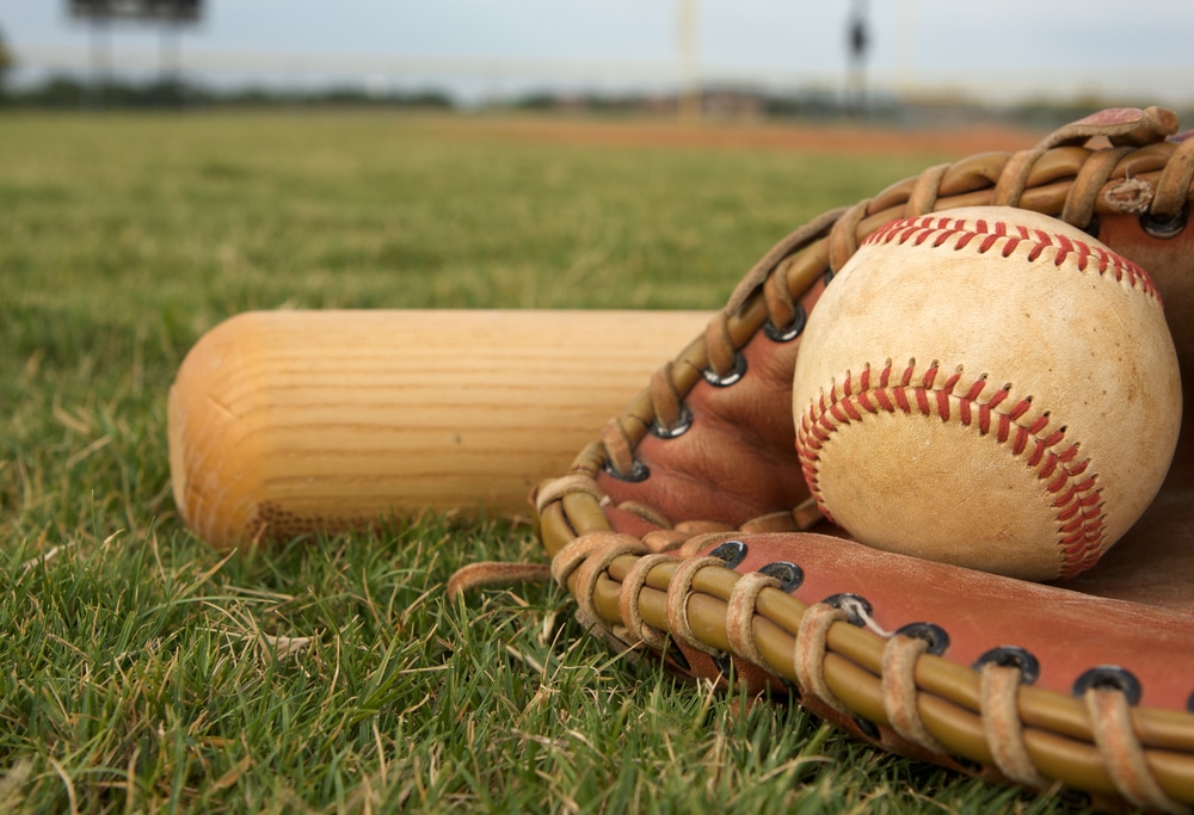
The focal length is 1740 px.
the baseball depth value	35.3 cm
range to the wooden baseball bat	44.6 cm
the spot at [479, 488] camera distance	44.7 cm
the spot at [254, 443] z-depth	43.6 cm
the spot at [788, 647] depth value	33.5 cm
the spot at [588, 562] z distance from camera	37.2 cm
